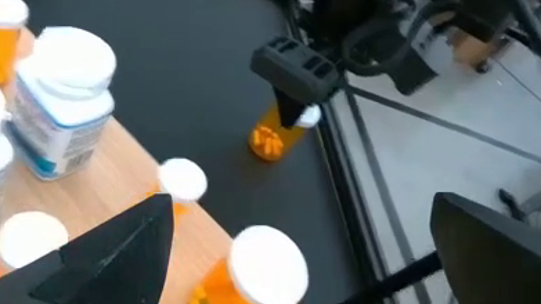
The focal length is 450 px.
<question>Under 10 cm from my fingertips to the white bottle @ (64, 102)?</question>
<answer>No</answer>
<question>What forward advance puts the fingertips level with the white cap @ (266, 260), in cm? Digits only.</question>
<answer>9.9</answer>
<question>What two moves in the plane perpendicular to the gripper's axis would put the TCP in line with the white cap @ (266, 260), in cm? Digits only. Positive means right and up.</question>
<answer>-0.7, -8.8</answer>
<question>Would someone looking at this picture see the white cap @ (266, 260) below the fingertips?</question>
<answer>Yes</answer>
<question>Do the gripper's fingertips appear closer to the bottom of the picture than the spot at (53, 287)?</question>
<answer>No</answer>
